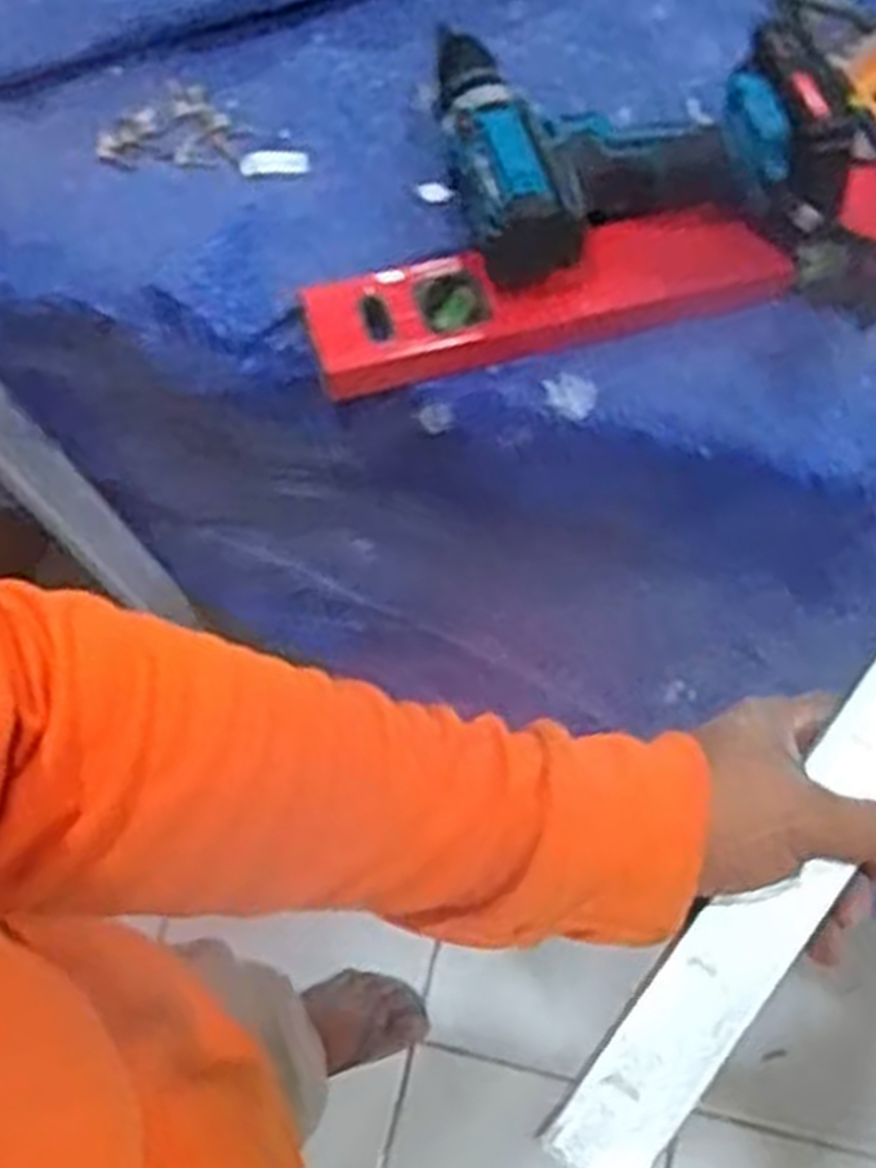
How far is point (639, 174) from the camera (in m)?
0.703
